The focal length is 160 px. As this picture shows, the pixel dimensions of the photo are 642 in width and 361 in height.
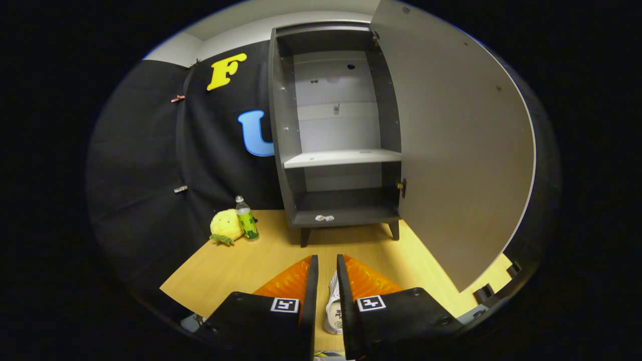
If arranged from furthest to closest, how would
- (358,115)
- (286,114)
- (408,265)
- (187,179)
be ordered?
(187,179), (358,115), (286,114), (408,265)

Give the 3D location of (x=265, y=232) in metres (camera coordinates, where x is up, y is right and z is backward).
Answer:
(-0.211, -0.242, -0.613)

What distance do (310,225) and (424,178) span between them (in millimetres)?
329

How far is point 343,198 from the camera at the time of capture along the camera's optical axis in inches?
24.28

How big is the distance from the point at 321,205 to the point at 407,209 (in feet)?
0.957

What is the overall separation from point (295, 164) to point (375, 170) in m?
0.383

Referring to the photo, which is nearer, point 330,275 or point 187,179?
point 330,275

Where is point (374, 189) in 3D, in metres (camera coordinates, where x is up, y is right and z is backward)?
(-0.013, 0.208, -0.675)

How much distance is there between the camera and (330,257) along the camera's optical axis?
0.461 metres

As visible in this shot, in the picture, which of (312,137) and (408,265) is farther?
(312,137)

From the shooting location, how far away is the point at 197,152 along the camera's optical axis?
73.0cm

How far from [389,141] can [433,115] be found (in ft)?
1.066

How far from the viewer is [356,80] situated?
1.812 feet

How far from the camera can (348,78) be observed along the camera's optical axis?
552mm

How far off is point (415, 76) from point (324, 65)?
517mm

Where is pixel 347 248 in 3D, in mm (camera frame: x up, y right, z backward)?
(-229, 73, -499)

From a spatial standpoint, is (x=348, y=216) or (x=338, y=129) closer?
(x=348, y=216)

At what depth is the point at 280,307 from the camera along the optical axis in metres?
0.056

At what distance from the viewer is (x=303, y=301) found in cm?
6.9

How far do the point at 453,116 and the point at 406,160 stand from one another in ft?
0.699

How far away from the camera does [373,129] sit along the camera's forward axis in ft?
2.042

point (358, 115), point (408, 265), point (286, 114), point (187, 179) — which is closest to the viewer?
point (408, 265)

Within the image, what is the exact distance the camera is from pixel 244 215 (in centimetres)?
51.9
